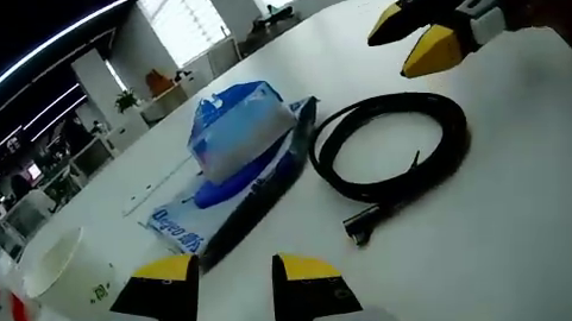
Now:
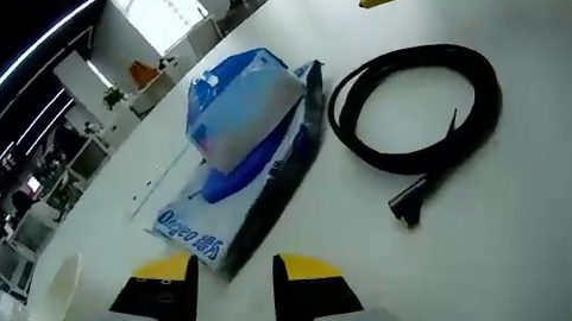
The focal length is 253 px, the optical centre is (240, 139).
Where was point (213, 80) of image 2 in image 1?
[218, 103]
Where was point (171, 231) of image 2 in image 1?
[162, 226]
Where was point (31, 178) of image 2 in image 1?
[33, 165]
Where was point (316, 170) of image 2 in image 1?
[293, 191]
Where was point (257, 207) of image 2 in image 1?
[236, 214]
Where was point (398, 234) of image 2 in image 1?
[350, 250]
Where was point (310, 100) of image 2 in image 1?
[300, 131]
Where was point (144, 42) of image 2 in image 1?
[164, 51]
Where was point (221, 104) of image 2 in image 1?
[222, 124]
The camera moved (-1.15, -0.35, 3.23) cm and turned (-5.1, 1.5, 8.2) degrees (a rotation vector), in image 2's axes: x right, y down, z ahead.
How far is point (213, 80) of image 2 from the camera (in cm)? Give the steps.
In image 1: (218, 103)
Lens distortion: small
Without the rotation = (218, 103) rotated by (5.1, -1.5, -8.2) degrees = (204, 84)
Parallax in x = 204 − 213 = -9 px, too small to triangulate
Depth ≈ 20.3 cm
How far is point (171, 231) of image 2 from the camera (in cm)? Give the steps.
In image 1: (162, 226)
Lens distortion: too large to triangulate
Depth ≈ 19.5 cm
